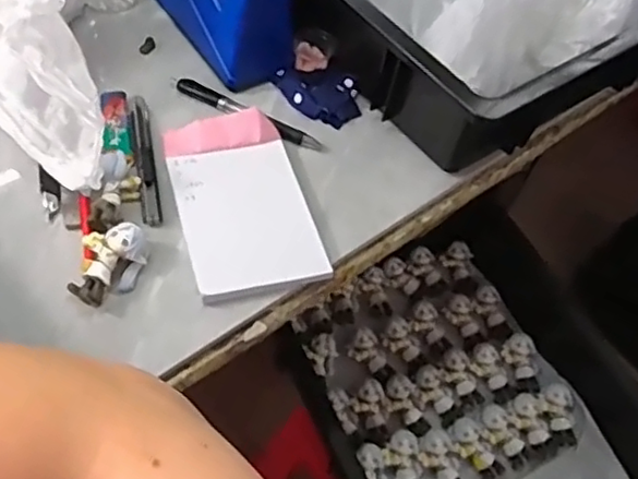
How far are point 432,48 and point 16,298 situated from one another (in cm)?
34.6

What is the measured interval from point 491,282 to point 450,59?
0.378 metres

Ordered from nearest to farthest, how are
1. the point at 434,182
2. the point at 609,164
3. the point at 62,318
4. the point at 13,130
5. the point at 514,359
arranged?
the point at 62,318
the point at 13,130
the point at 434,182
the point at 514,359
the point at 609,164

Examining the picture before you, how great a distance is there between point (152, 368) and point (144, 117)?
216 mm

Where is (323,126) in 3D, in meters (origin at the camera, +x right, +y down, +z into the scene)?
(0.002, -0.096, 0.567)

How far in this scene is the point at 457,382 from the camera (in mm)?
724

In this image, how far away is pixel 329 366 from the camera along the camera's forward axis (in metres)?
0.719

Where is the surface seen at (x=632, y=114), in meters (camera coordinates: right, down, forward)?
(0.545, -0.224, 1.255)

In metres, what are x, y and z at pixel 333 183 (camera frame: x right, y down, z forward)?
(0.010, -0.045, 0.538)

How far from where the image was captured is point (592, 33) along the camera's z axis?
0.539 metres

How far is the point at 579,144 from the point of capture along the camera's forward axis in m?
1.329

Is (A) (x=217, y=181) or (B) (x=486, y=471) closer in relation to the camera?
(A) (x=217, y=181)

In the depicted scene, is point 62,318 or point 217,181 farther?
point 217,181

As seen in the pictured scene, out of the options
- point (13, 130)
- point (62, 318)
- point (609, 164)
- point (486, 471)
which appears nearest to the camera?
point (62, 318)

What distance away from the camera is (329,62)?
587 mm

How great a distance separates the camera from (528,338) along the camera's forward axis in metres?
0.757

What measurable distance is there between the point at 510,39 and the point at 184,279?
0.303 metres

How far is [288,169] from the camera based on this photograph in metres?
0.529

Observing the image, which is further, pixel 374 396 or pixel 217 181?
pixel 374 396

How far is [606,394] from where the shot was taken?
2.391 ft

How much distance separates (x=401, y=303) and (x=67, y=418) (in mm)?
556

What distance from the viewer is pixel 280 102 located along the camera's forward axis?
57.6cm

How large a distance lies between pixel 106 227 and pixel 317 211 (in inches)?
6.30
